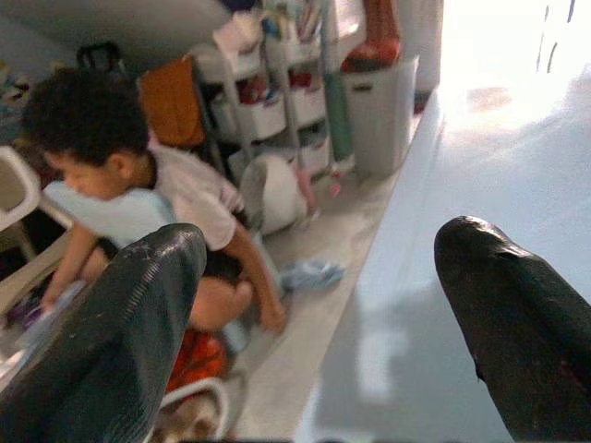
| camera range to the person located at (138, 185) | 779 mm. |
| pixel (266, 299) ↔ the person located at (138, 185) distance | 443 mm. |
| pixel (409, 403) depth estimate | 188 mm. |
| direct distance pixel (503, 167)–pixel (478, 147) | 58 mm. |
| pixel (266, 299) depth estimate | 1006 mm. |
